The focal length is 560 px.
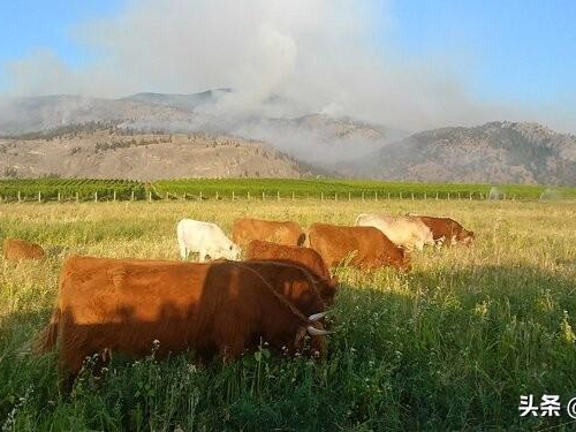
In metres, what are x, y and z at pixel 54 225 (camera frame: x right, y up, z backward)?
(-8.40, -0.33, -20.00)

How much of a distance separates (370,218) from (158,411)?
47.6ft

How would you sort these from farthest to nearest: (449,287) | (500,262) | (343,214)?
1. (343,214)
2. (500,262)
3. (449,287)

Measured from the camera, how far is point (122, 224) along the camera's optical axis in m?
21.1

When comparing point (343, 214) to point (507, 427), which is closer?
point (507, 427)

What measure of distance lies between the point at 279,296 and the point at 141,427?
1.86 m

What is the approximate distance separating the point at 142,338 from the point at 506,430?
3433 millimetres

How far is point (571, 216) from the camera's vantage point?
31.1 m

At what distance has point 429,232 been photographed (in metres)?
17.9

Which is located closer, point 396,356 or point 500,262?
point 396,356

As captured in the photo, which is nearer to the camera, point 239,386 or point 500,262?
point 239,386

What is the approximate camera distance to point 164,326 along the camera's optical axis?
18.2 ft

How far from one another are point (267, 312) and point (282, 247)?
539 centimetres

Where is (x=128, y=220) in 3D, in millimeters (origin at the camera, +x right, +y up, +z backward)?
(-6675, -196, -23250)

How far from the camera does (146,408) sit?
4.89 meters

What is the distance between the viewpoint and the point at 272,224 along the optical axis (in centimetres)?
1652

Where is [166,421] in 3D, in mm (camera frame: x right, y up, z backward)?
(-997, -1683, -4558)

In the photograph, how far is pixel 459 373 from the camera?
5465 mm

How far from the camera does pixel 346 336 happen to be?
21.2 feet

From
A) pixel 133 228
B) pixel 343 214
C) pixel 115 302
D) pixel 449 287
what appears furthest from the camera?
pixel 343 214

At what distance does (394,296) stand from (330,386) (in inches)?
134

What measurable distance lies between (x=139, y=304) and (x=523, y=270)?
784cm

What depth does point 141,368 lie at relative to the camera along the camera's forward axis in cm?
517
